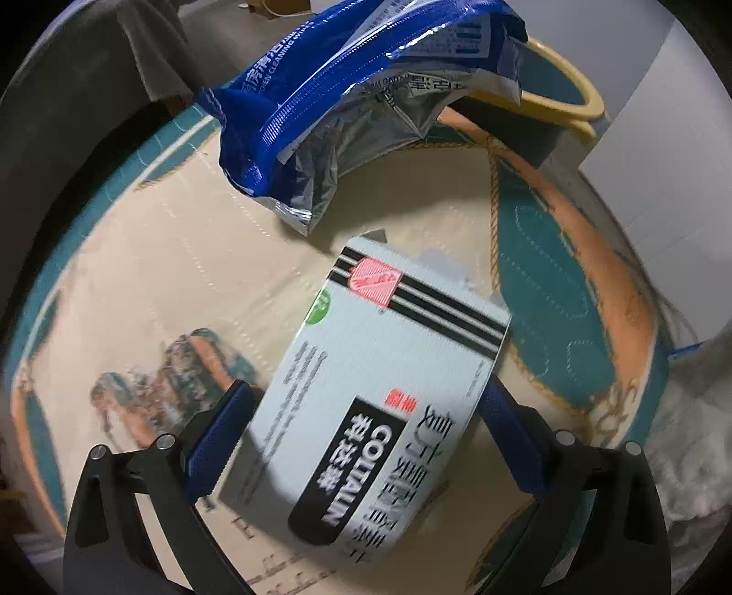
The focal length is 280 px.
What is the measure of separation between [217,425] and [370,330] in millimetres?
64

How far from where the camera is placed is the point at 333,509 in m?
0.086

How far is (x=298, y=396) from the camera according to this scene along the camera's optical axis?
3.86 inches

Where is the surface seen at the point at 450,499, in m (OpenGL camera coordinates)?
(0.036, -0.085, -0.097)

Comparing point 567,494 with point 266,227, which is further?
point 266,227

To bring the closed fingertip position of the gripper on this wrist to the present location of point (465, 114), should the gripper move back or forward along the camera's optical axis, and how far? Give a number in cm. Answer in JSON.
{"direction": "forward", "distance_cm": 2.5}

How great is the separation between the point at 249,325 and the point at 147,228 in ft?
0.333

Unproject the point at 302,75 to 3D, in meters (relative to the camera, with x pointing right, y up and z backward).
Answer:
(-0.027, 0.094, -0.087)

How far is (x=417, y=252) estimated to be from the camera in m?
0.124

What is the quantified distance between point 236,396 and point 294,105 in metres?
0.106

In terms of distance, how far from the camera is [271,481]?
90 millimetres

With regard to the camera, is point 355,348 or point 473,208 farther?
point 473,208

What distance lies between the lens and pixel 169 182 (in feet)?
0.454

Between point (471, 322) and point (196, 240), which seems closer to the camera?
point (471, 322)

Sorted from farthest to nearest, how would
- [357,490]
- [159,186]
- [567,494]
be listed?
[159,186], [357,490], [567,494]

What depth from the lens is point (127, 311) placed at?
4.70 inches

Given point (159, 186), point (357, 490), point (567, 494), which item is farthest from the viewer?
point (159, 186)

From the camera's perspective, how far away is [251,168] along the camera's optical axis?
0.321ft

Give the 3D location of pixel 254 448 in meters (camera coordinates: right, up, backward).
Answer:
(-0.044, -0.057, -0.094)

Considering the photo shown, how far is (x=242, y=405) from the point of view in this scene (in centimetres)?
9.6

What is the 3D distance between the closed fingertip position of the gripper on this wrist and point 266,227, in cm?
8.7

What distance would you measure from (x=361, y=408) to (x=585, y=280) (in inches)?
5.06

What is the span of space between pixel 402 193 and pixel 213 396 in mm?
132

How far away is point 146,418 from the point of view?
10.5cm

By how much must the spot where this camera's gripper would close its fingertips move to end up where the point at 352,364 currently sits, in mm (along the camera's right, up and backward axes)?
(-5, 13, 30)

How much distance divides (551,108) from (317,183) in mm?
164

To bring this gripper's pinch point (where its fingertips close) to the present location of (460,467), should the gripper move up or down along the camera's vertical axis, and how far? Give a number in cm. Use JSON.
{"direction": "down", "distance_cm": 3.5}
